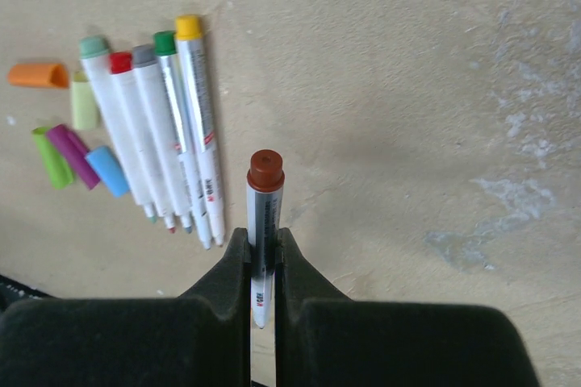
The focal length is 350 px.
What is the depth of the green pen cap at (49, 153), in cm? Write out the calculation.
True size ≈ 4.0 cm
Opposite edges: (37, 128), (66, 186)
Size in pixels = √((66 - 37)² + (186 - 128)²) = 65 px
Distance from the camera = focal length · true size / size in pixels = 350 · 4.0 / 65 = 21.5 cm
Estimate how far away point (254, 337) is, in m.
0.288
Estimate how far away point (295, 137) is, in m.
0.160
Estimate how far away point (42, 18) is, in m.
0.164
